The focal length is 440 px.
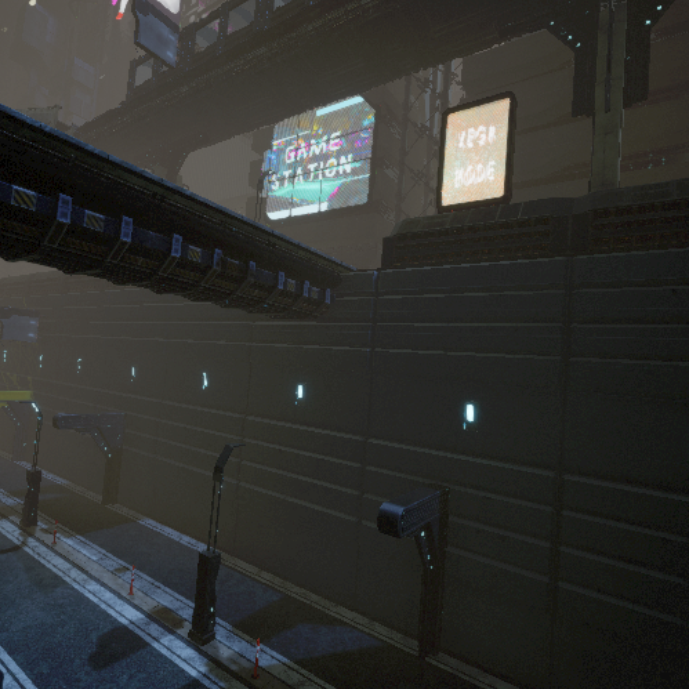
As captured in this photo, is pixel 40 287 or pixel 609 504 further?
pixel 40 287

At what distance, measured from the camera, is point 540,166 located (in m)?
24.0

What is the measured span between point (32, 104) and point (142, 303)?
209ft

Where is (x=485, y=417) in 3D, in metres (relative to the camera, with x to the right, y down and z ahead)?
(4.20, 2.22, 13.83)

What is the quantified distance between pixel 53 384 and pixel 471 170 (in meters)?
29.8

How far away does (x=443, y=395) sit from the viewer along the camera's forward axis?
14559 millimetres

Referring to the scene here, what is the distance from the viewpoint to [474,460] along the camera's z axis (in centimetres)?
1368

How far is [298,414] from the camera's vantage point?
1751cm

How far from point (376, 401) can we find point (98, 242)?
10120 mm

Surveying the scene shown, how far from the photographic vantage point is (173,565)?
55.6 ft

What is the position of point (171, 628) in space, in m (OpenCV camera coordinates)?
(-5.26, 8.61, 12.94)

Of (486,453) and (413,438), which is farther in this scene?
(413,438)

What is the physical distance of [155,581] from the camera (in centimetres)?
1553

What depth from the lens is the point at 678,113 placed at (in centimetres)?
2113

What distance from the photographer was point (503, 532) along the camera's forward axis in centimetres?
1311

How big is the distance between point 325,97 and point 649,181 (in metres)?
16.4

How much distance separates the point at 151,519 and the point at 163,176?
22.2 meters

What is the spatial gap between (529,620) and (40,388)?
31418mm

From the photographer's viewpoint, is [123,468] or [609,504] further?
[123,468]

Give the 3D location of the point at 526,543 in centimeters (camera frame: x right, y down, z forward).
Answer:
(498, 552, 1272)

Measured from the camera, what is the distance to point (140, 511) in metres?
22.4

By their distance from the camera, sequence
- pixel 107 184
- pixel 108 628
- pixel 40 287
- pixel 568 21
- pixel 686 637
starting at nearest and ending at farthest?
1. pixel 107 184
2. pixel 686 637
3. pixel 108 628
4. pixel 568 21
5. pixel 40 287

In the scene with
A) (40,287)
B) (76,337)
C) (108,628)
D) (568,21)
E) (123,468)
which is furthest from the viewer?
(40,287)
